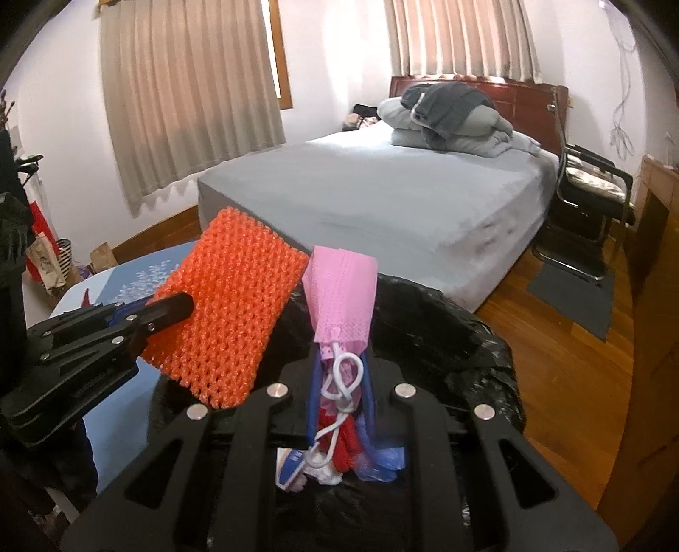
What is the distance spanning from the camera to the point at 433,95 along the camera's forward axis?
0.990 meters

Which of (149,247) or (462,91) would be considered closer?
(462,91)

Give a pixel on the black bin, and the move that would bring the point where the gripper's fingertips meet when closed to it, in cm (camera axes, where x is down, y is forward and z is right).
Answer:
(459,336), offset (2.0, 10.3, 11.4)

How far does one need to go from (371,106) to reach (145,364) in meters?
3.118

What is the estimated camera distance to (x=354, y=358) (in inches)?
3.91

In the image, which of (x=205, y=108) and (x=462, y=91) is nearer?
(x=462, y=91)

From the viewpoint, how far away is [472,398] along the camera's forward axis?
17.8 centimetres

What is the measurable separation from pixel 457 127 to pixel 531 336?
101.2 cm

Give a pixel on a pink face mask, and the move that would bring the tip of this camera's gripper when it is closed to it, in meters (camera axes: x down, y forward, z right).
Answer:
(342, 298), offset (-0.027, -0.005, -0.001)

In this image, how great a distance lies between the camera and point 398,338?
0.303 m

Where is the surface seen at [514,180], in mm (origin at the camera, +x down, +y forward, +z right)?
(-375, 780, 661)

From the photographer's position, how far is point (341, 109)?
2.485 metres

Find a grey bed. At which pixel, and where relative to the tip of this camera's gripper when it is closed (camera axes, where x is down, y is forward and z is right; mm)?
(382,196), offset (-257, 537, 110)

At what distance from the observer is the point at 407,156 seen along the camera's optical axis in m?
1.102

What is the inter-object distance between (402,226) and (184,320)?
1.480ft

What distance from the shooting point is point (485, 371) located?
18.4 centimetres

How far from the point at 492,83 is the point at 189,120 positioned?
247.2 centimetres

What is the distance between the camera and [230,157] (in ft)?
6.333

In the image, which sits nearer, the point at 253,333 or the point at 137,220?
the point at 253,333

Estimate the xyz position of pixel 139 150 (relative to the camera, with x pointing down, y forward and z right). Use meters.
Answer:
(-0.992, 1.377, -1.564)
